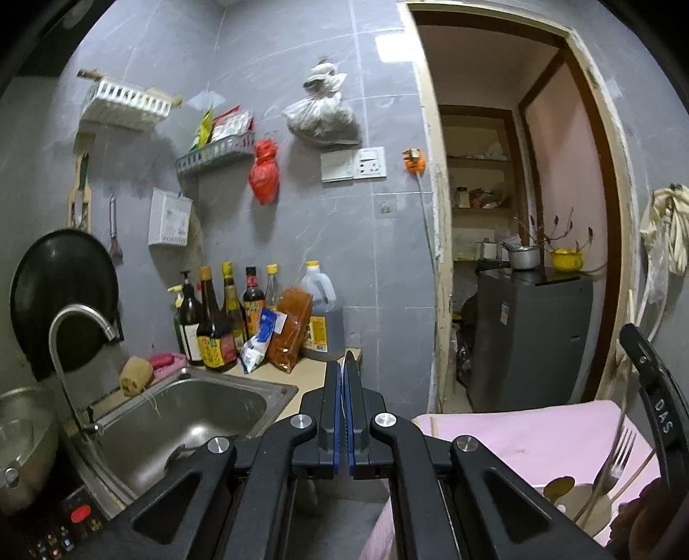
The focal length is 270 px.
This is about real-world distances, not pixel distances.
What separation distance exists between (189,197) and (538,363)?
1555 mm

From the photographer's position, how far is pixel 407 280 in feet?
2.216

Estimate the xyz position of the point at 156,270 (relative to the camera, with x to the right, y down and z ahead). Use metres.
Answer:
(-0.533, -0.087, 0.635)

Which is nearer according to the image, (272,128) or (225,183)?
(272,128)

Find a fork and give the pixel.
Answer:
[614,465]

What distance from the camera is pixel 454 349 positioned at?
156.2cm

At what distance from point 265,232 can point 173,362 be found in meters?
0.465

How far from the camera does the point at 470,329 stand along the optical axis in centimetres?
154.5

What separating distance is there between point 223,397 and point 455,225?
1.881 metres

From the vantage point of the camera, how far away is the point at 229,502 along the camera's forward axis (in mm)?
50

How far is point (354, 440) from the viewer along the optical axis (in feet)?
0.237

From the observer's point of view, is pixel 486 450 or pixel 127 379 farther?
pixel 127 379

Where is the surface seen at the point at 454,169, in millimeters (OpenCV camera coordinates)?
(872, -1006, 1727)

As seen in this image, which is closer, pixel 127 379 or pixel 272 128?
pixel 127 379

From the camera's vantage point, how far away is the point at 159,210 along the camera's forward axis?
0.574 meters

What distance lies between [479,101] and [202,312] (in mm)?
2242

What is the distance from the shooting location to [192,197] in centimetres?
75.2

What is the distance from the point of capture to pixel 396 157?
23.90 inches
